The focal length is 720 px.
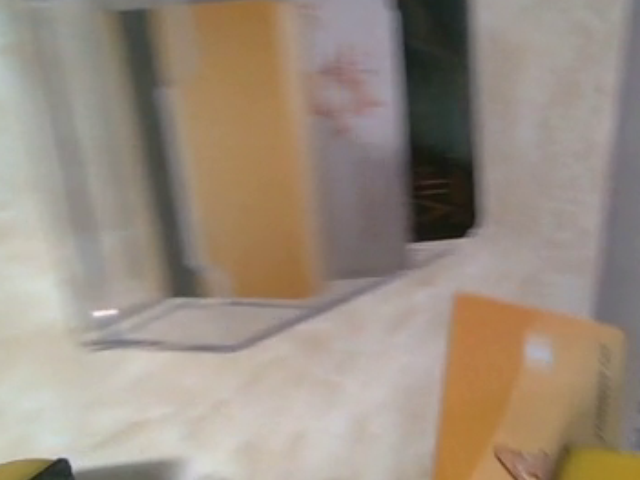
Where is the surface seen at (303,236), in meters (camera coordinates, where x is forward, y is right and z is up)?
(0.206, -0.004, 0.001)

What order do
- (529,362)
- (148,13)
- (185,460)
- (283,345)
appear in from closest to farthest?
(529,362), (148,13), (185,460), (283,345)

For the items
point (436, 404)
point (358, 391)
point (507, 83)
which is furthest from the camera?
point (507, 83)

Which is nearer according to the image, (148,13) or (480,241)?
(148,13)

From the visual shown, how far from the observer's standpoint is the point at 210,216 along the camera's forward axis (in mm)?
211

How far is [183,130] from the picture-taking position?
8.06 inches

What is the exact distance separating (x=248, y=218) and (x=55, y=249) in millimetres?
56

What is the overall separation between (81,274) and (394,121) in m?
0.10

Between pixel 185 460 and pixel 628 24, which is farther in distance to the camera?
pixel 628 24

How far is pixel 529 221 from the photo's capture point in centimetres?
47.8

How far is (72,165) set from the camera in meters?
0.21

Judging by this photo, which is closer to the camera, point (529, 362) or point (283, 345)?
point (529, 362)

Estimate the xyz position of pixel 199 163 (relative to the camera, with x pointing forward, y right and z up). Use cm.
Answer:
(20.6, -3.3, 2.2)

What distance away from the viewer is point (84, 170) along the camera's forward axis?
21.6 centimetres

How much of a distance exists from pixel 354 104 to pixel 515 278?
0.29 meters

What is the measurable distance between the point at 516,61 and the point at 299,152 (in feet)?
0.92

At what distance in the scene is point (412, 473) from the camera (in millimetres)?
390

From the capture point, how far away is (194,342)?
10.13 inches

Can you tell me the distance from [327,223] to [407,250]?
0.100 feet

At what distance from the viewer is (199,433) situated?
26.4 cm

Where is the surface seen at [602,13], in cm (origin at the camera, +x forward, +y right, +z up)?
(54.3, 22.2, 17.8)

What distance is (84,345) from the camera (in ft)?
0.73

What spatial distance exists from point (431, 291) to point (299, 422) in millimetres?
113
